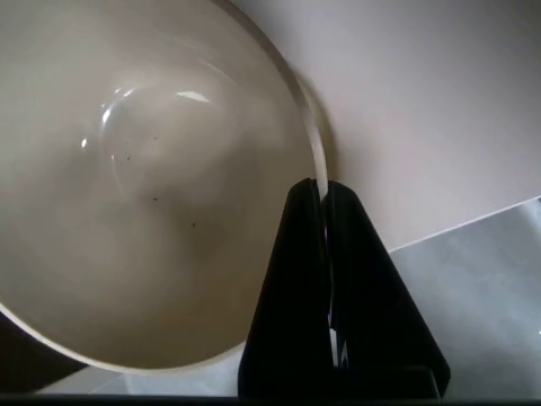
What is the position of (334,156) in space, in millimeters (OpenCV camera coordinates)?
(37, -27, 212)

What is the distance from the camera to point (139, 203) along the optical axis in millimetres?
211

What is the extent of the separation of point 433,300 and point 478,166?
1.484ft

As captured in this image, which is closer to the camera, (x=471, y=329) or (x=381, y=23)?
(x=381, y=23)

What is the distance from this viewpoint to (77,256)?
20.0 cm

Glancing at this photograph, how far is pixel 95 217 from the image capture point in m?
0.211

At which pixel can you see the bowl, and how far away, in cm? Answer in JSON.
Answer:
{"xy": [115, 181], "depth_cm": 21.3}

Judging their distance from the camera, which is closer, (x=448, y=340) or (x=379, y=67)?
(x=379, y=67)

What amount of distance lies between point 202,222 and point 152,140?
53 millimetres

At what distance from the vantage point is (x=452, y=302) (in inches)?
21.94

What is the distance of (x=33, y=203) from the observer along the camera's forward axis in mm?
200

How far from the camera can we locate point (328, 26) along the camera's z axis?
0.714ft

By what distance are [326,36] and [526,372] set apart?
57.5 centimetres

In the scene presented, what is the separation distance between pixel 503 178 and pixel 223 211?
145 millimetres

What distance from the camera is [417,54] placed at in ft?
0.644

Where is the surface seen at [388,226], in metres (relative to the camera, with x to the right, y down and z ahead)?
(0.064, 0.013, 0.197)

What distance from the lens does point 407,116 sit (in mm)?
196
